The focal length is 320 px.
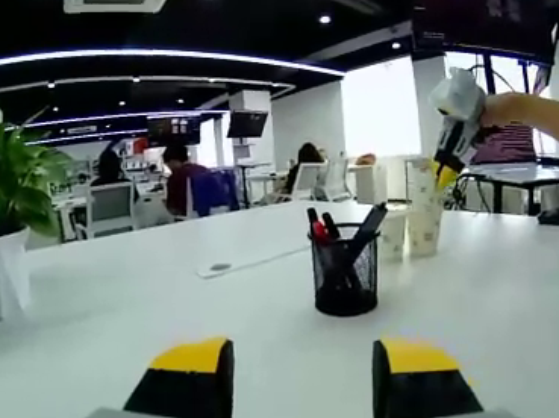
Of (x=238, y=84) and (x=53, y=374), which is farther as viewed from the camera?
(x=238, y=84)

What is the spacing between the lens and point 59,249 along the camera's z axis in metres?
0.797

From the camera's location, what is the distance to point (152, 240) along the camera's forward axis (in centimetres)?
85.1

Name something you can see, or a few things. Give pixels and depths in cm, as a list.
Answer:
- held cup (426, 215): 51.5 cm
- white table (93, 396): 22.3 cm
- pen holder (346, 271): 35.3 cm

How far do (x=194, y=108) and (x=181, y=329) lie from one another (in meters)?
5.894

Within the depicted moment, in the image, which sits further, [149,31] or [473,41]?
[149,31]

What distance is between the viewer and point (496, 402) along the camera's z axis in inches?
6.80

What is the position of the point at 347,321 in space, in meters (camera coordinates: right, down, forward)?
(0.079, 0.132, 0.351)

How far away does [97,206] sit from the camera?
2.366 metres

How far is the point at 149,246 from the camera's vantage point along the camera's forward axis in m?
0.784

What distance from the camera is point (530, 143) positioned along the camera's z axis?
873 mm

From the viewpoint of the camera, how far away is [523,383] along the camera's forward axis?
0.179 m

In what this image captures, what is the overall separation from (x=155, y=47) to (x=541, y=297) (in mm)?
4371

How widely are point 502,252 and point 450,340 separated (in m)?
0.323

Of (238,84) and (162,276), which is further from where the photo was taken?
(238,84)

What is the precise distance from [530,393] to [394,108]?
5.228 metres

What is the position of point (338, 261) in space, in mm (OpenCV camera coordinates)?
(66, 59, 351)

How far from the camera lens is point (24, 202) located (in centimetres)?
36.6
